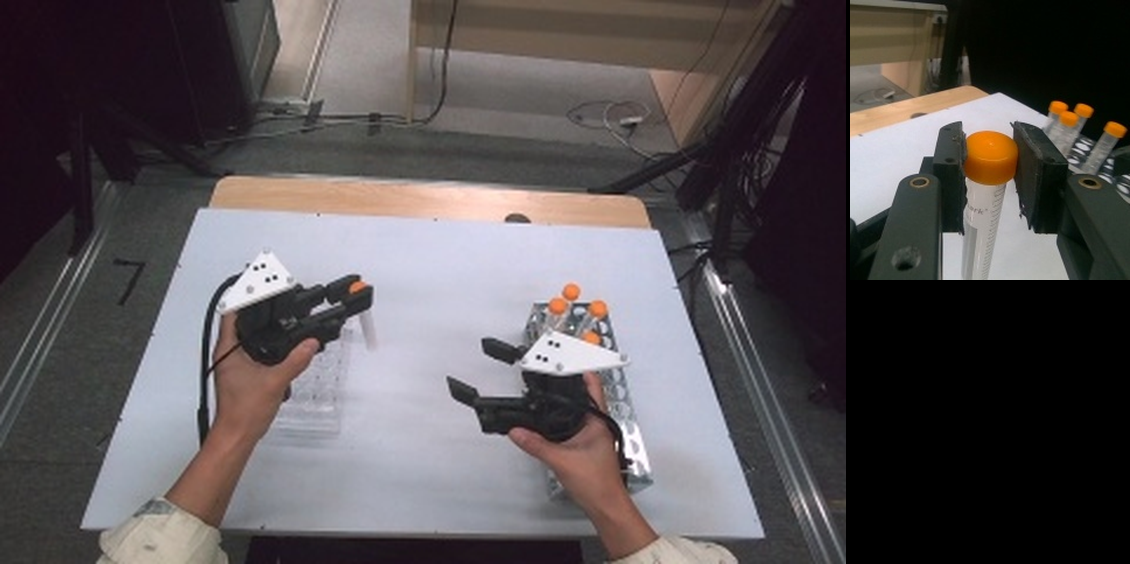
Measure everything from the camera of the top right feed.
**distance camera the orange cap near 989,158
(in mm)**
82 mm.

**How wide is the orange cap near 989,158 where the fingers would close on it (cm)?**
1.7 cm.

